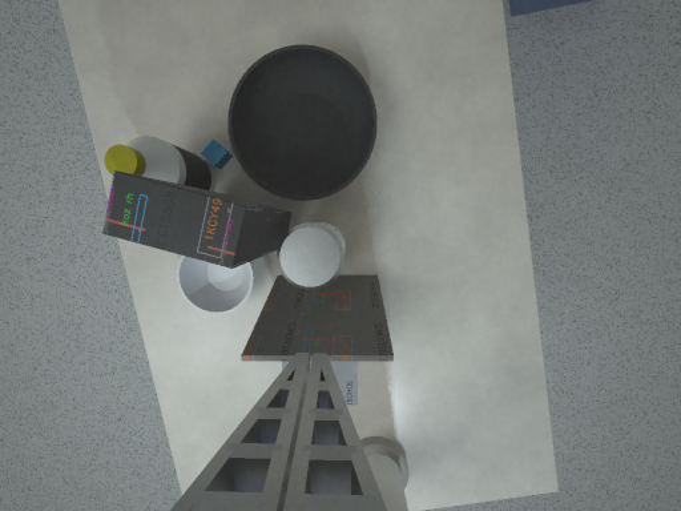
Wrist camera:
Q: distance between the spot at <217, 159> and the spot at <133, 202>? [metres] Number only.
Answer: 0.18
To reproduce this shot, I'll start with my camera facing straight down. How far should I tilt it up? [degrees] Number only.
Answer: 6
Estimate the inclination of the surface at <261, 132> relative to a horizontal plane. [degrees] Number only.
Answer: 29
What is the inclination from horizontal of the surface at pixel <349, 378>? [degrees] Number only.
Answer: 0
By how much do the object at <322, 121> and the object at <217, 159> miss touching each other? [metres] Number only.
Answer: 0.02
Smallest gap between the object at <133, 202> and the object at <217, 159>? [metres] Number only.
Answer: 0.03
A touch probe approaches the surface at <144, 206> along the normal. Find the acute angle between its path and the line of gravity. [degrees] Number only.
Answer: 0
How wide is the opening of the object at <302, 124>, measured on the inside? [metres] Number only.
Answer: 0.16
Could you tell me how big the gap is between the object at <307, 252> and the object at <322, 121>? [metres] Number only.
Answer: 0.03
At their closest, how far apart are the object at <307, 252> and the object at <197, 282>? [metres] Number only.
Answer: 0.05
